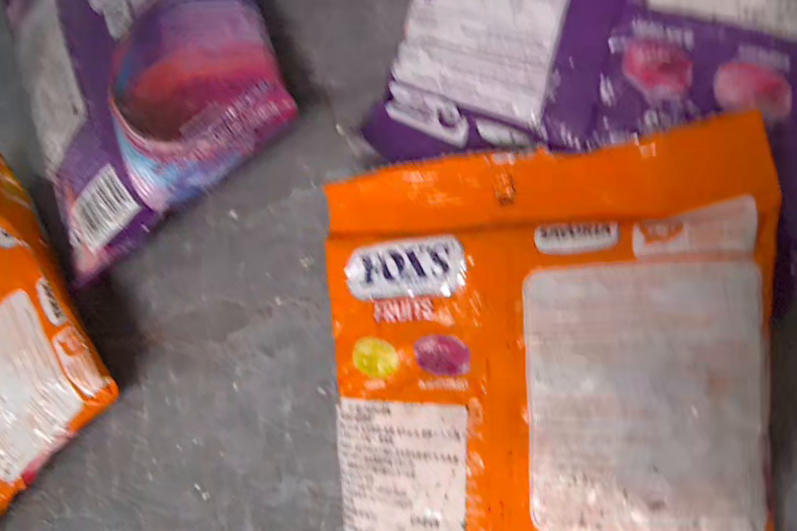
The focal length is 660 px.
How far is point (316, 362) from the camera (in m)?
0.243
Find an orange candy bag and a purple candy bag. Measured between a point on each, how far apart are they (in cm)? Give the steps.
Orange candy bag: pixel (551, 292), depth ≈ 17.9 cm
Purple candy bag: pixel (142, 44), depth ≈ 25.0 cm
Offset in the image plane ≈ 16.9 cm
Depth offset = 25.0 − 17.9 = 7.1 cm
Total distance = √(offset in the image plane² + depth offset²) = √(16.9² + 7.1²) = 18.3 cm
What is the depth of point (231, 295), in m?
0.263
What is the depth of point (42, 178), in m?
0.323
